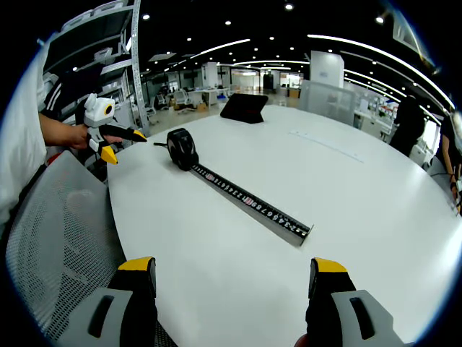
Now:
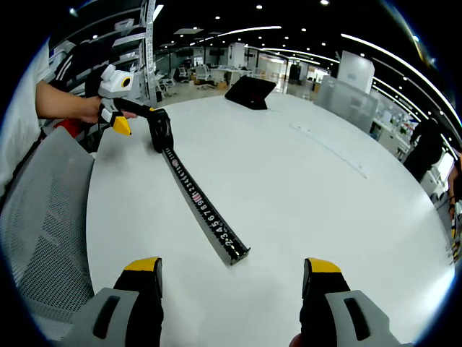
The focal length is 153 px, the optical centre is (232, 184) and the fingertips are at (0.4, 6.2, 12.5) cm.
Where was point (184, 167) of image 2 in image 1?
[223, 178]
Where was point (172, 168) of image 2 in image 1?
[209, 181]
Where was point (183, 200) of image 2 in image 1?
[235, 207]
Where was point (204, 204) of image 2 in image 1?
[259, 204]
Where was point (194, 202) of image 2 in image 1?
[248, 205]
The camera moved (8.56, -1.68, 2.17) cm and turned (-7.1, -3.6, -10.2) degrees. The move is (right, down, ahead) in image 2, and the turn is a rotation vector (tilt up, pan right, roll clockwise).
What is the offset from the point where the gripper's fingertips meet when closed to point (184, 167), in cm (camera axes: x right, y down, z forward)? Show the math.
In image 1: (223, 178)
Lens distortion: small
Corrected for the turn = (223, 178) rotated by (7.1, 3.6, 10.2) degrees = (235, 158)
Disparity in x = 235 - 184 = 51 px
Pixels from centre = 235 - 232 = 3 px
Depth = (focal length * move right - pixels from centre * move ahead) / disparity = (153 * 8.56 - 3 * 2.17) / 51 = (1309.68 - 6.51) / 51 = 1303.17 / 51 = 25.6 cm
Right of the camera ~ -8.4 cm
Down from the camera ~ -2.9 cm
Offset = (right, down, depth) - fingertips = (-8.4, -2.9, 25.6) - (0.4, 6.2, 12.5) = (-8.8, -9.1, 13.1) cm
If I closed now, would that point be between the fingertips? no
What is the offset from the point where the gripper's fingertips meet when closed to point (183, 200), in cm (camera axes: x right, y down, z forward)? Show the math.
In image 1: (235, 207)
Lens distortion: small
Corrected for the turn = (235, 207) rotated by (7.1, 3.6, 10.2) degrees = (242, 189)
Disparity in x = 242 - 183 = 59 px
Pixels from centre = 242 - 232 = 10 px
Depth = (focal length * move right - pixels from centre * move ahead) / disparity = (153 * 8.56 - 10 * 2.17) / 59 = (1309.68 - 21.7) / 59 = 1287.98 / 59 = 21.8 cm
Right of the camera ~ -7.3 cm
Down from the camera ~ 2.4 cm
Offset = (right, down, depth) - fingertips = (-7.3, 2.4, 21.8) - (0.4, 6.2, 12.5) = (-7.7, -3.8, 9.3) cm
If I closed now, would that point be between the fingertips? no
